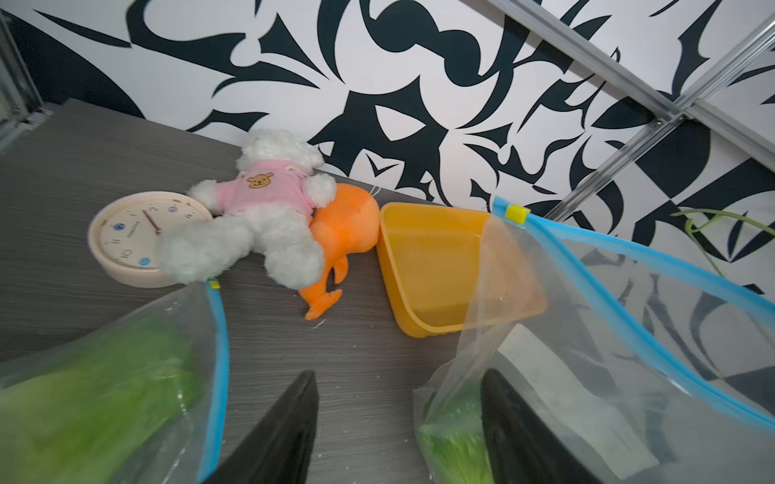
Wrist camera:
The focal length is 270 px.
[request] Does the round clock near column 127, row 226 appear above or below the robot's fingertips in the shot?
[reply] above
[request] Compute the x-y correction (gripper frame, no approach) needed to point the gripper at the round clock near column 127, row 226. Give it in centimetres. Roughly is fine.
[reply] left 33 cm; down 5 cm
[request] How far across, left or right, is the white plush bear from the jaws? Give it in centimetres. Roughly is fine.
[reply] left 18 cm
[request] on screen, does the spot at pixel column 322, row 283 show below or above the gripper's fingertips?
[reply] above
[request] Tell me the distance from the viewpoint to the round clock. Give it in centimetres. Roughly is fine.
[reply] 33 cm
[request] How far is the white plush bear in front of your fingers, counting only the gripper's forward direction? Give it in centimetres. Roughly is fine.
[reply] 29 cm
